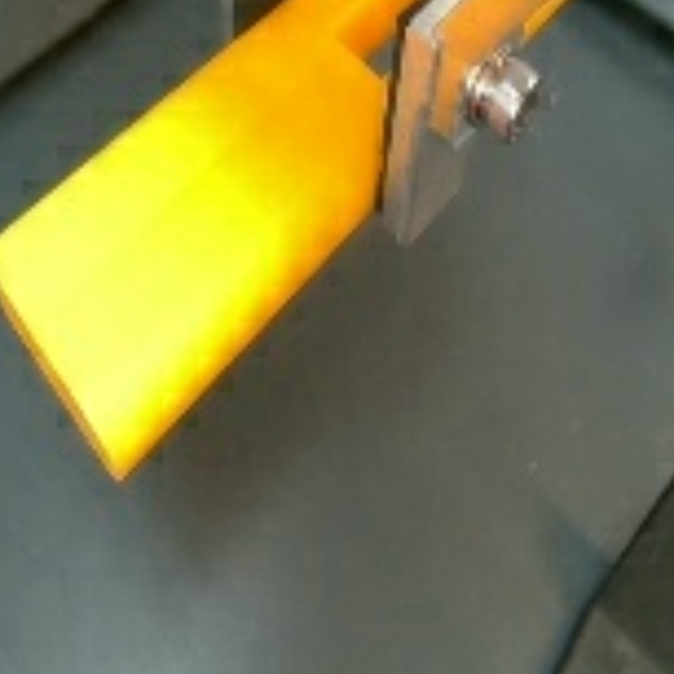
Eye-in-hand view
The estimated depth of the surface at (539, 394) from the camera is 0.197m.
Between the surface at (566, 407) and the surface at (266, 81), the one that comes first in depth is the surface at (266, 81).
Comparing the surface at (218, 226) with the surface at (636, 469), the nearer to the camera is the surface at (218, 226).
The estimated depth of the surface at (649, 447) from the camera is 0.194m.
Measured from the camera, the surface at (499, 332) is 0.203m away.
